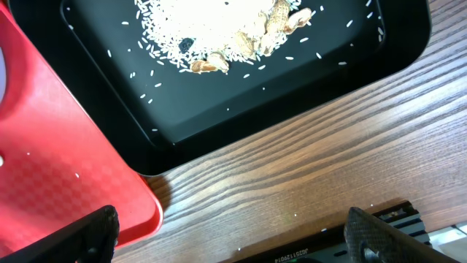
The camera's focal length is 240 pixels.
Input: Determine the lateral and vertical displacement of the end effector required to align it with the black tray at (303, 81) in the tool frame. Measure in cm. Number only. Count right and up as positive.
Output: 6.7, 2.2
Input: What lateral offset separates the red tray at (67, 175) from the gripper's fingertips, in cm? Number only. Use signs: + is right.
Output: -20.2
